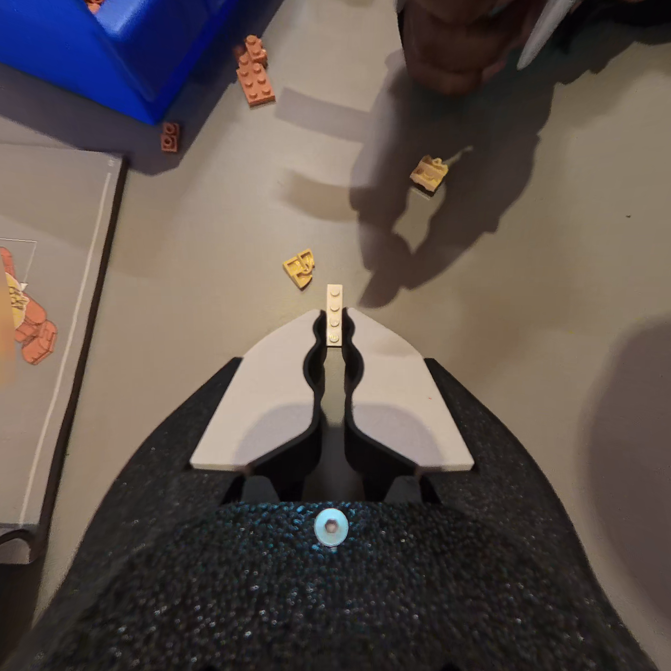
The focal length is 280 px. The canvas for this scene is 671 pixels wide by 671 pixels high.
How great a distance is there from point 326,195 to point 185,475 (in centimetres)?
15.0

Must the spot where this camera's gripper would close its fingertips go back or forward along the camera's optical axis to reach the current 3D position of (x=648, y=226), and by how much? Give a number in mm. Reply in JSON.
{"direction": "forward", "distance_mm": 22}

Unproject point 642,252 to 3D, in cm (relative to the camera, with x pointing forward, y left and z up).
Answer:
(16.2, -17.6, 4.7)

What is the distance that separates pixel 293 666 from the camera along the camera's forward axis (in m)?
0.036

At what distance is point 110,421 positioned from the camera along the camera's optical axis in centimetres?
13.2

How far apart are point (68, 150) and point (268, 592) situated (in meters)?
0.223

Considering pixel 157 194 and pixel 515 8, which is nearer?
pixel 515 8

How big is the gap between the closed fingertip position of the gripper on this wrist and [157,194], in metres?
0.118

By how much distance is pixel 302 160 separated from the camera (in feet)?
0.534

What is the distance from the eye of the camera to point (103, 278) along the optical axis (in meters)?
0.144

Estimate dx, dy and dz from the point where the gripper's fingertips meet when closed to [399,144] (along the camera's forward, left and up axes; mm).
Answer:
(25, -39, 103)

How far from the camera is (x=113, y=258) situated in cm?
14.7

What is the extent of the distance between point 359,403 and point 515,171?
17.8cm

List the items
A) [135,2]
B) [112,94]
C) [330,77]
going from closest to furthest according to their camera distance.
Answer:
[135,2] → [112,94] → [330,77]

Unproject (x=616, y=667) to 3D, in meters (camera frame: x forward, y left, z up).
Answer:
(0.038, -0.038, -0.045)

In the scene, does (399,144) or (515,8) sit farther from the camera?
(399,144)

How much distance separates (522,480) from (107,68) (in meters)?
0.217

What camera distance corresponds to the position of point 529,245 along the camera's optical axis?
16.0 cm

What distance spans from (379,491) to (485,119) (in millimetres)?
222

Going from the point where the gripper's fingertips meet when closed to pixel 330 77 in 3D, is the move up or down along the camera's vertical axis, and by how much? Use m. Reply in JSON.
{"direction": "up", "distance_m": 0.149}

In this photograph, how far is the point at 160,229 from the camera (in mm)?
151

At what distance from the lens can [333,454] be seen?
134mm

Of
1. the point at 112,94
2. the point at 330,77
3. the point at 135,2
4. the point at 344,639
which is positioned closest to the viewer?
the point at 344,639

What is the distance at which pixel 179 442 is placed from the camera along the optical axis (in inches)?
2.64

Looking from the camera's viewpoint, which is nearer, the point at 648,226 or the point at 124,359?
the point at 124,359

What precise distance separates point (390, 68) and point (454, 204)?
100 millimetres

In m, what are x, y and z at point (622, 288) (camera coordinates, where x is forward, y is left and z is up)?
(0.157, -0.160, 0.026)
